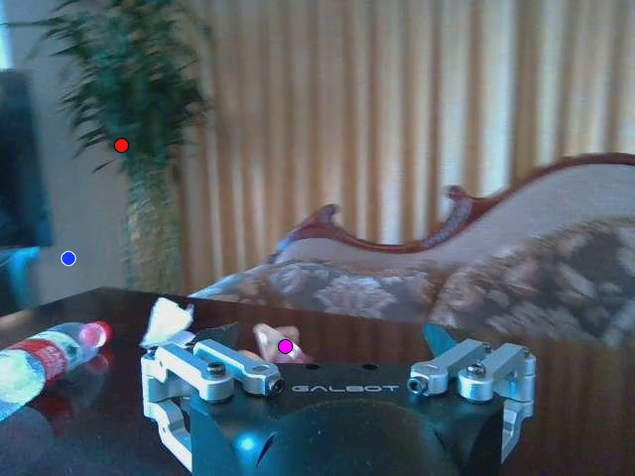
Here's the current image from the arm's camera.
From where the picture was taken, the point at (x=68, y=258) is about 254.7 centimeters away.
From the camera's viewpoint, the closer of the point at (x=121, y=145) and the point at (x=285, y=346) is the point at (x=285, y=346).
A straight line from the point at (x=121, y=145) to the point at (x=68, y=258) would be 101.3 centimeters long.
